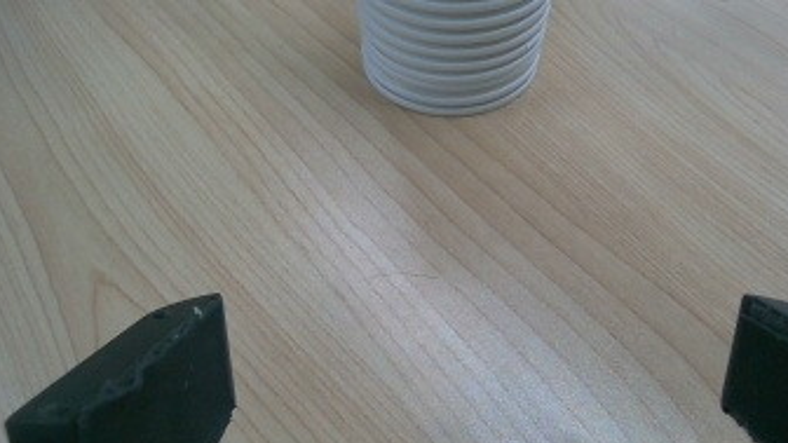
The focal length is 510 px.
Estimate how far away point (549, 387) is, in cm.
14.3
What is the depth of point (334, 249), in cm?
16.6
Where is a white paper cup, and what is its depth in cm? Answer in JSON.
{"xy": [451, 52], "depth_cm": 17.3}
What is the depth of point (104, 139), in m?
0.191
